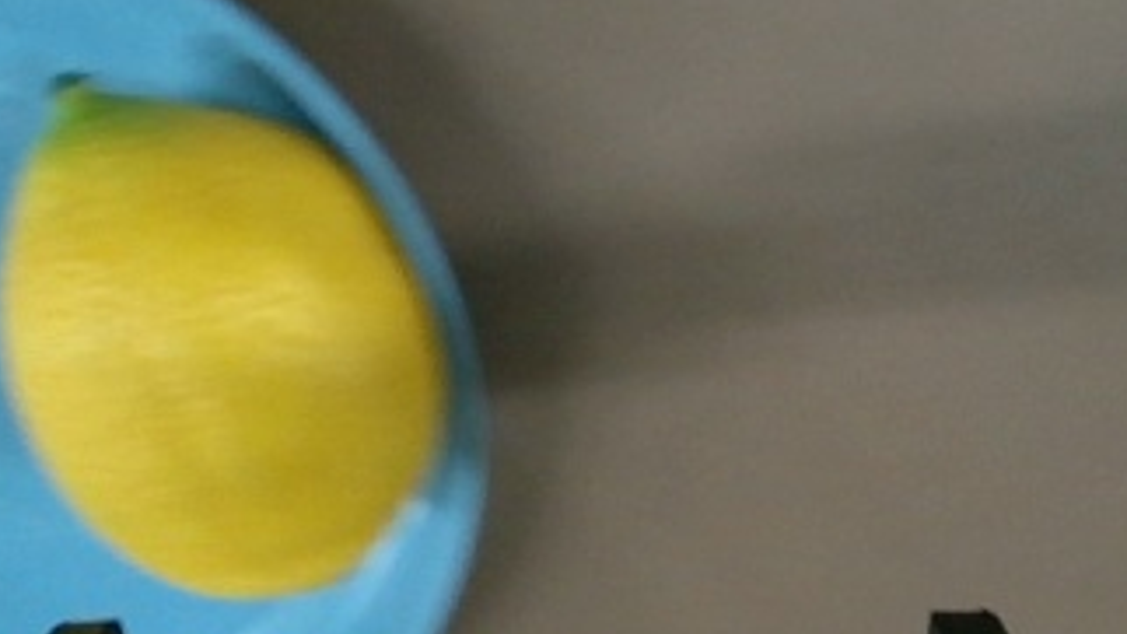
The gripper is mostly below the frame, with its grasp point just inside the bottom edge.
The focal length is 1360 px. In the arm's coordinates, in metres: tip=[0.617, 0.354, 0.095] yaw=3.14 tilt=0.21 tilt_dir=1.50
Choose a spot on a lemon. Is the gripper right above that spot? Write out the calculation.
Lemon: pixel (222, 362)
Where the gripper would land: (568, 298)
Offset right in the image ≈ -0.050 m
Offset up in the image ≈ 0.013 m (measured in the arm's xy plane; from this camera angle, the point appears below the landing spot)
Image right, in the arm's axes = (cos(yaw), sin(yaw)) = (cos(3.14), sin(3.14)) = (-1.000, 0.002)
Image up, in the arm's axes = (-sin(yaw), cos(yaw)) = (-0.002, -1.000)
Move = offset right · image right + offset up · image up = -0.050 · (-1.000, 0.002) + 0.013 · (-0.002, -1.000) = (0.050, -0.013) m
Target = tip + move = (0.617, 0.354) + (0.050, -0.013) = (0.667, 0.341) m
Length of the move = √(0.050² + (-0.013)²) = 0.052 m
Lined up (within 0.02 m)? 0.052 ≥ 0.02, so no
